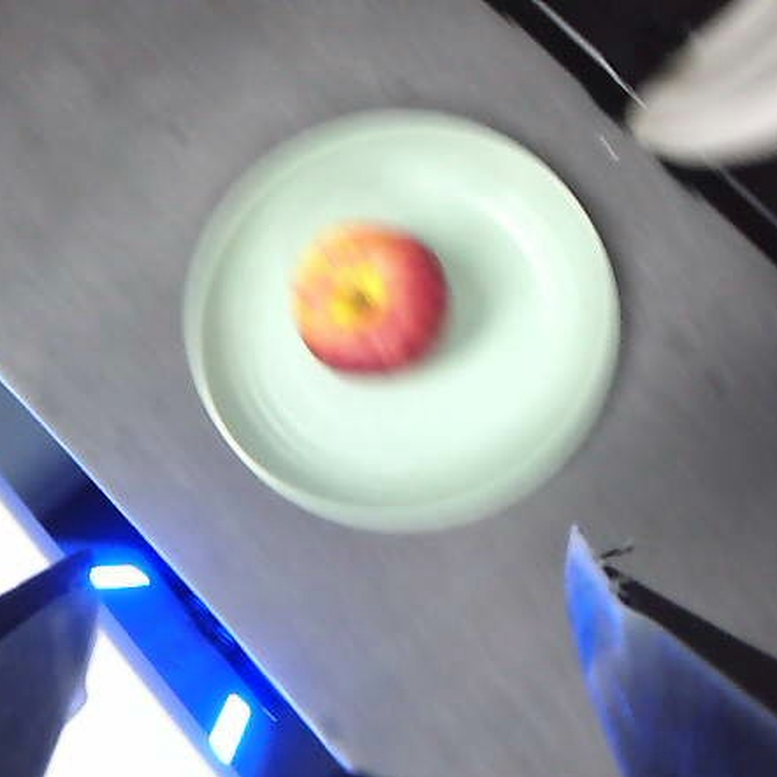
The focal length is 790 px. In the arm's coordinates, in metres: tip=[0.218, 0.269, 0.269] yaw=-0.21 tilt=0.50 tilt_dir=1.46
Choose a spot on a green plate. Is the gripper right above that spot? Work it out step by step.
Green plate: at (436, 443)
Where the gripper would land: (362, 540)
Gap right in the picture: about 0.036 m
Gap up in the picture: about 0.048 m
Picture right, in the arm's axes = (cos(yaw), sin(yaw)) = (cos(-0.21), sin(-0.21)) = (0.978, -0.208)
Picture up, in the arm's axes = (-sin(yaw), cos(yaw)) = (0.208, 0.978)
Move = gap right * picture right + gap up * picture up = 0.036 * (0.978, -0.208) + 0.048 * (0.208, 0.978) = (0.045, 0.039) m
Target = tip + move = (0.218, 0.269) + (0.045, 0.039) = (0.263, 0.308) m
Length of the move = sqrt(0.045^2 + 0.039^2) = 0.060 m
Lined up (within 0.02 m)? 0.060 >= 0.02, so no
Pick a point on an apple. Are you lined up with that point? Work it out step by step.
Apple: at (370, 285)
Where the gripper would land: (362, 540)
Gap right in the picture: about 0.003 m
Gap up in the picture: about 0.107 m
Picture right, in the arm's axes = (cos(yaw), sin(yaw)) = (cos(-0.21), sin(-0.21)) = (0.978, -0.208)
Picture up, in the arm's axes = (-sin(yaw), cos(yaw)) = (0.208, 0.978)
Move = gap right * picture right + gap up * picture up = 0.003 * (0.978, -0.208) + 0.107 * (0.208, 0.978) = (0.025, 0.104) m
Target = tip + move = (0.218, 0.269) + (0.025, 0.104) = (0.243, 0.373) m
Length of the move = sqrt(0.025^2 + 0.104^2) = 0.107 m
Lined up (within 0.02 m)? 0.107 >= 0.02, so no
